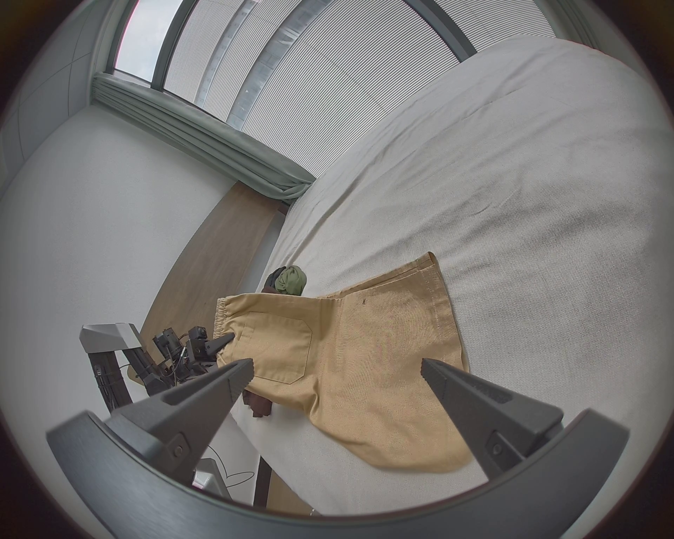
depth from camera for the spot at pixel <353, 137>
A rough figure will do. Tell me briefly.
105 centimetres.
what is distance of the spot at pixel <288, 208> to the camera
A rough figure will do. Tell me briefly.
The camera is 145 centimetres from the spot at pixel <288, 208>.
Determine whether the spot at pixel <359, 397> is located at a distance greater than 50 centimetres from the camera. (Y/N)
N.
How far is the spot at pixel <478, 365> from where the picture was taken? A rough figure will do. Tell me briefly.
The spot at pixel <478, 365> sits about 14 centimetres away.
